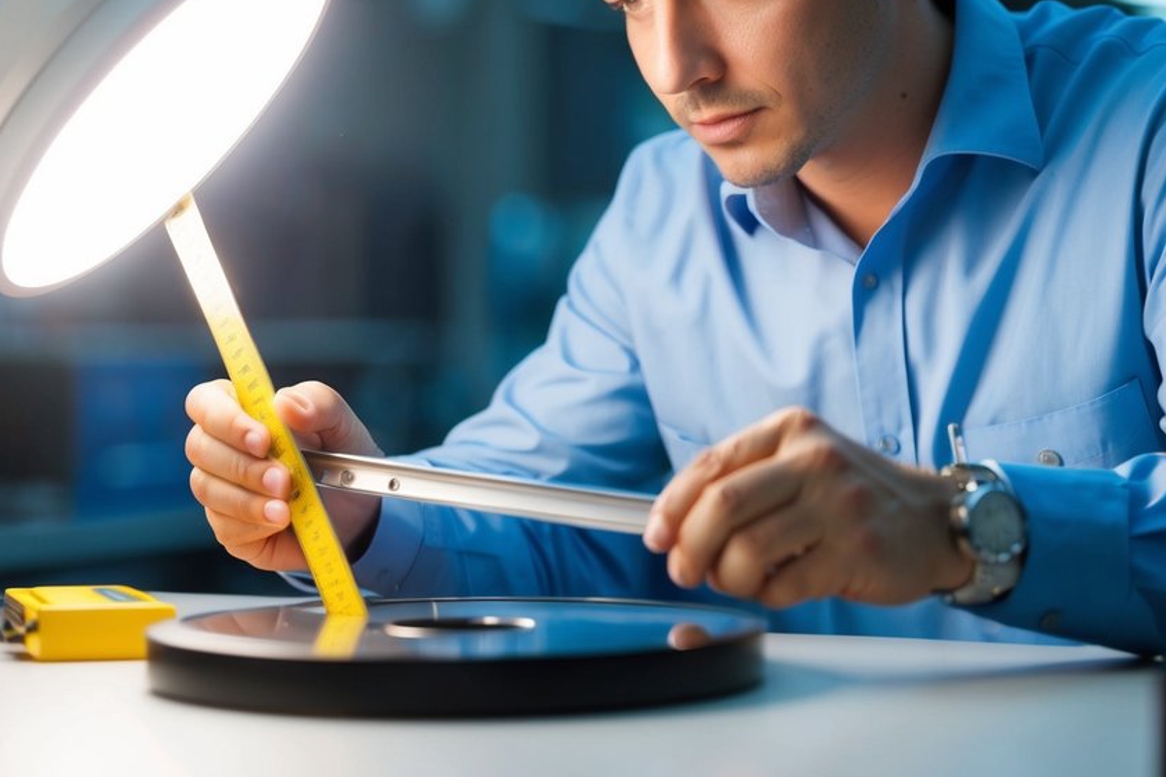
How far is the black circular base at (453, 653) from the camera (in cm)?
83.6
